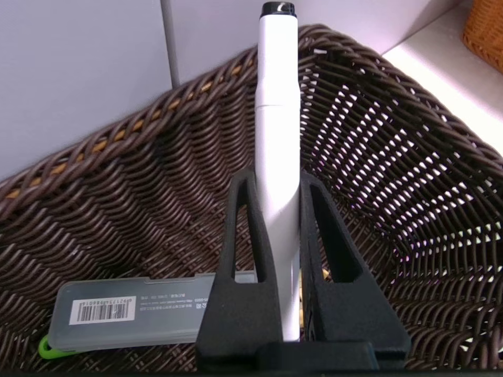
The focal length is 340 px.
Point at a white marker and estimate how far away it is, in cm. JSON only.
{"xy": [277, 131], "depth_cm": 15.9}
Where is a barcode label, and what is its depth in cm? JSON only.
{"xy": [126, 311], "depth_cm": 18.9}
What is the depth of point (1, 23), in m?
0.106
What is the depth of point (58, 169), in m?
0.156
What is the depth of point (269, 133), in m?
0.159
